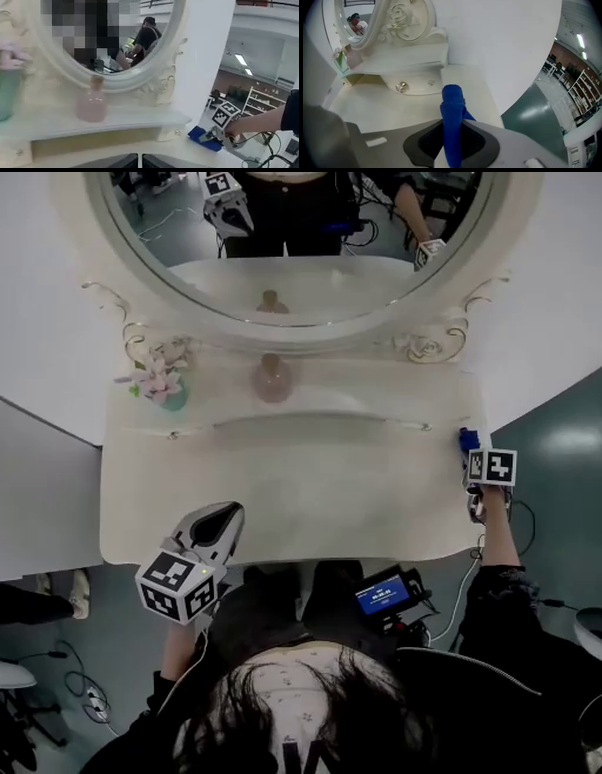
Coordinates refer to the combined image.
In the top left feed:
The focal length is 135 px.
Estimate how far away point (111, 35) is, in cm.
37.7
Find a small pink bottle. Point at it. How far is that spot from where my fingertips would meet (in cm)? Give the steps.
Where the fingertips would meet: at (154, 149), depth ≈ 11.0 cm
Small pink bottle: at (93, 102), depth ≈ 30.2 cm
Ahead = object depth - fingertip depth = 30.2 - 11.0 = 19.2 cm
Right of the fingertips ≈ -12.9 cm
Down from the fingertips ≈ -2.0 cm
Total distance = sqrt(ahead^2 + right^2 + down^2) = sqrt(19.2^2 + (-12.9)^2 + (-2.0)^2) = 23.2 cm
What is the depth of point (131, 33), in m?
0.42
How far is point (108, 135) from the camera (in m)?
0.41
